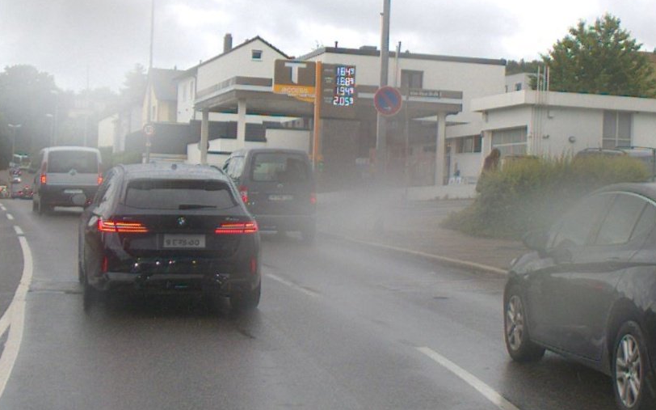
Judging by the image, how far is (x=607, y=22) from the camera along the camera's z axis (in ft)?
233

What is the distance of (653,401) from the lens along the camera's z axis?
25.7ft

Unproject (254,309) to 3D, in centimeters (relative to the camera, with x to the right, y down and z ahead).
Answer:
(-74, 100, 1324)

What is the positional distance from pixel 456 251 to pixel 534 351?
11677 mm

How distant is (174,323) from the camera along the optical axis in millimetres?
12684

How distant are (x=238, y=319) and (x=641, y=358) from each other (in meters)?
6.03

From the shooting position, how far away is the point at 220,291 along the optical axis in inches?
511

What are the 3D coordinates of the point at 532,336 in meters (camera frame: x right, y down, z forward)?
(1.64, 1.00, 10.50)

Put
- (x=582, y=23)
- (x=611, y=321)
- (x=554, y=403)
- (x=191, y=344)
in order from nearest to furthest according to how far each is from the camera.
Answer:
(x=611, y=321)
(x=554, y=403)
(x=191, y=344)
(x=582, y=23)

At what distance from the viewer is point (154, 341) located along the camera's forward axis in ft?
41.6

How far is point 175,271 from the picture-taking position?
12760mm

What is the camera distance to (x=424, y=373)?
973 centimetres

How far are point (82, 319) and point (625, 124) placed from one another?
42.2m

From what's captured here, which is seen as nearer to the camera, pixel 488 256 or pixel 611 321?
pixel 611 321

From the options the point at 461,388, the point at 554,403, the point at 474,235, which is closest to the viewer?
the point at 554,403

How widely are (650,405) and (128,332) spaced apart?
6.22 metres

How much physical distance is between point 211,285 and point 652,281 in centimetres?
616

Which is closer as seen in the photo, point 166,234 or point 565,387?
point 565,387

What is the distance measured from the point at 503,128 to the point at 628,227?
1798 inches

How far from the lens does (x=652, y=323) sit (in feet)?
24.4

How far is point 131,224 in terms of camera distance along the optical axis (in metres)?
12.7

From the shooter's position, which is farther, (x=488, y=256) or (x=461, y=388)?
(x=488, y=256)

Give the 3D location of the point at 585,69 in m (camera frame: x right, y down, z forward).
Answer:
(13.81, -6.90, 70.14)
